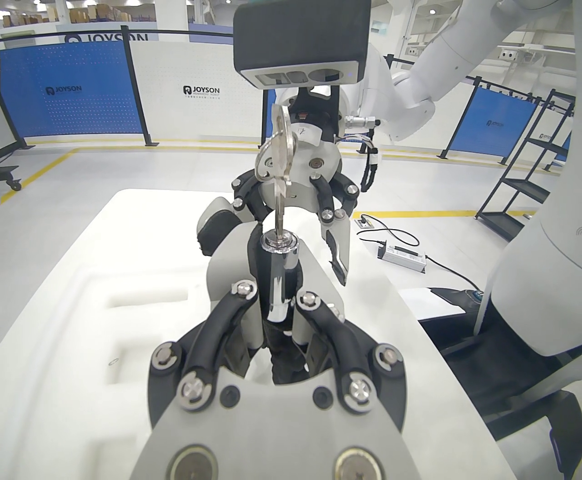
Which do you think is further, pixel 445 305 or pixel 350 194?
pixel 445 305

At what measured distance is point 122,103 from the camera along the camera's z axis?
2388 mm

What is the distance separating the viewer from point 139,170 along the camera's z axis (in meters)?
2.105

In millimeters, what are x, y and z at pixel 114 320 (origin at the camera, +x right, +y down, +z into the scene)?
(-201, 93, 258)

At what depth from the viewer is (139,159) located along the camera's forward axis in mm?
2332

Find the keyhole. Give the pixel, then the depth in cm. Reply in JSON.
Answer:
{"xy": [283, 240], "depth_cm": 10.3}

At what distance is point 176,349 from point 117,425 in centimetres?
20.0

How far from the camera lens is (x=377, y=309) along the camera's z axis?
1.206ft

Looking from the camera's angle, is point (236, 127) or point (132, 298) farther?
point (236, 127)

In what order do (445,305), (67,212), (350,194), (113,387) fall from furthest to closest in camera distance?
(67,212)
(445,305)
(113,387)
(350,194)

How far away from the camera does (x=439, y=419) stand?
242 mm

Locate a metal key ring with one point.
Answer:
[263,160]

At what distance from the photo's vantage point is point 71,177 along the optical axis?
1.883 meters

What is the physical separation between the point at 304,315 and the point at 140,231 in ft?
1.541

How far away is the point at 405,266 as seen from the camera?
134.5 cm

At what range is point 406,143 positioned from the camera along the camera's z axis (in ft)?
10.986

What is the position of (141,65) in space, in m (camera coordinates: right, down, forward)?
(-1.474, -1.927, 2.199)

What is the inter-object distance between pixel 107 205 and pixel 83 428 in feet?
1.551

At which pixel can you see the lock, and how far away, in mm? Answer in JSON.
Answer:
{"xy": [276, 291], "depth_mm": 106}

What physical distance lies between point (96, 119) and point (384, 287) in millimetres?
3499
